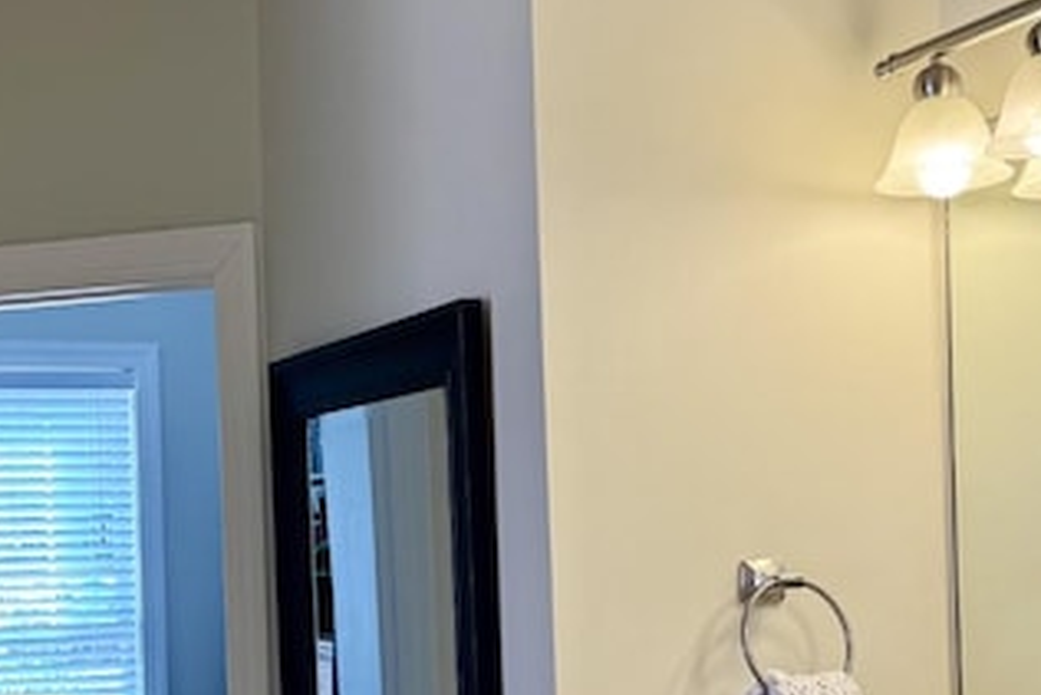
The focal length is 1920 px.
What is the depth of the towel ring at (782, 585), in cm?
239.5
